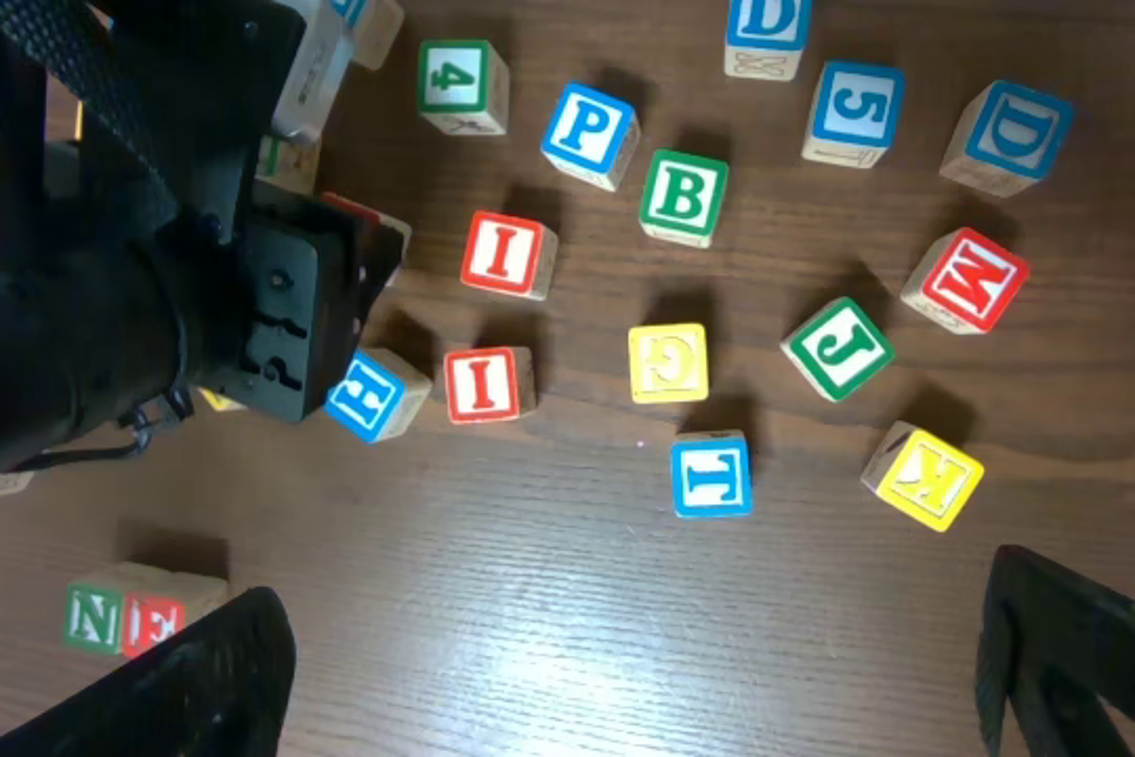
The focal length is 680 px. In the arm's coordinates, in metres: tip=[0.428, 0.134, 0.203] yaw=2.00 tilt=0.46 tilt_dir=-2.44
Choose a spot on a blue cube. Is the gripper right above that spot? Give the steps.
Blue cube: pixel (709, 455)
Going straight down, the gripper lands at: (678, 470)
Offset right in the image ≈ 0.012 m
Offset up in the image ≈ 0.007 m
Image right, in the arm's axes = (cos(yaw), sin(yaw)) = (cos(2.00), sin(2.00)) = (-0.416, 0.909)
Image up, in the arm's axes = (-sin(yaw), cos(yaw)) = (-0.909, -0.416)
Move = offset right · image right + offset up · image up = 0.012 · (-0.416, 0.909) + 0.007 · (-0.909, -0.416) = (-0.011, 0.008) m
Target = tip + move = (0.428, 0.134) + (-0.011, 0.008) = (0.417, 0.142) m
Length of the move = √((-0.011)² + 0.008²) = 0.014 m
Lined up (within 0.02 m)? 0.014 < 0.02, so yes
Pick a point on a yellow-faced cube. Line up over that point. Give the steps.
Yellow-faced cube: pixel (667, 348)
Going straight down, the gripper lands at: (678, 470)
Offset right in the image ≈ -0.004 m
Offset up in the image ≈ 0.049 m
Image right, in the arm's axes = (cos(yaw), sin(yaw)) = (cos(2.00), sin(2.00)) = (-0.416, 0.909)
Image up, in the arm's axes = (-sin(yaw), cos(yaw)) = (-0.909, -0.416)
Move = offset right · image right + offset up · image up = -0.004 · (-0.416, 0.909) + 0.049 · (-0.909, -0.416) = (-0.043, -0.024) m
Target = tip + move = (0.428, 0.134) + (-0.043, -0.024) = (0.385, 0.110) m
Length of the move = √((-0.043)² + (-0.024)²) = 0.049 m
Already lined up (within 0.02 m)? 0.049 ≥ 0.02, so no
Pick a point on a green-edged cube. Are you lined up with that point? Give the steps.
Green-edged cube: pixel (839, 350)
Going straight down, the gripper lands at: (678, 470)
Offset right in the image ≈ 0.061 m
Offset up in the image ≈ 0.048 m
Image right, in the arm's axes = (cos(yaw), sin(yaw)) = (cos(2.00), sin(2.00)) = (-0.416, 0.909)
Image up, in the arm's axes = (-sin(yaw), cos(yaw)) = (-0.909, -0.416)
Move = offset right · image right + offset up · image up = 0.061 · (-0.416, 0.909) + 0.048 · (-0.909, -0.416) = (-0.069, 0.035) m
Target = tip + move = (0.428, 0.134) + (-0.069, 0.035) = (0.359, 0.169) m
Length of the move = √((-0.069)² + 0.035²) = 0.077 m
Lined up (within 0.02 m)? 0.077 ≥ 0.02, so no
